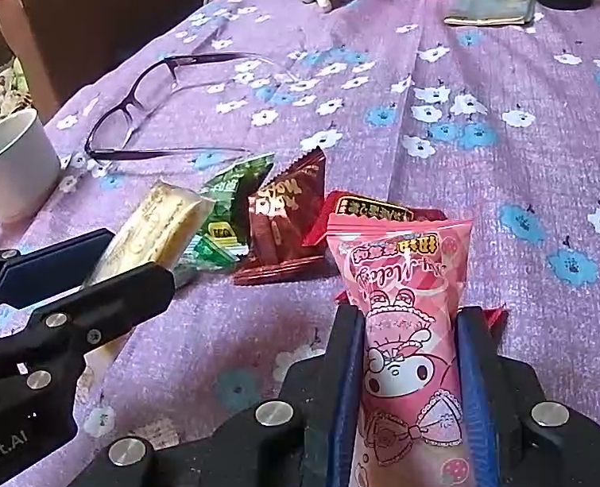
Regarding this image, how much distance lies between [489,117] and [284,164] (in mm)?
133

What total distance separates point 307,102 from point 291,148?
0.06m

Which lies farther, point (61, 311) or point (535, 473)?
point (61, 311)

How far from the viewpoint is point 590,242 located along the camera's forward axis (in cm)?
19.8

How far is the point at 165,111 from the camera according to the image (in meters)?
0.42

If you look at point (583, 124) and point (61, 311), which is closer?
point (61, 311)

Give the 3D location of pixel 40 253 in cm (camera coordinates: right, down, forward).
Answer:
(-10.3, 0.6, 17.3)

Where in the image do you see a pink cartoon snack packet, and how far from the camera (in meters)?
[412,376], 0.108 meters

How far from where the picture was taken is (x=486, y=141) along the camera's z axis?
25.8 cm

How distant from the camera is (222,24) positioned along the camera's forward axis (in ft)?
1.82

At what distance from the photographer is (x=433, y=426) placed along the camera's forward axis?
0.10 meters

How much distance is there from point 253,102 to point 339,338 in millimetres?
312

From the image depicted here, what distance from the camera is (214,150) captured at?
350 mm

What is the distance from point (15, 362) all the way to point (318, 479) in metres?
0.09

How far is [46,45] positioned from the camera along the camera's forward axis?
46.87 inches

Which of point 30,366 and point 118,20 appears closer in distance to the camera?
point 30,366

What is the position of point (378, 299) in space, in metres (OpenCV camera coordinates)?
(0.019, 0.014, 0.118)

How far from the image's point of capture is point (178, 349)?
0.762 feet
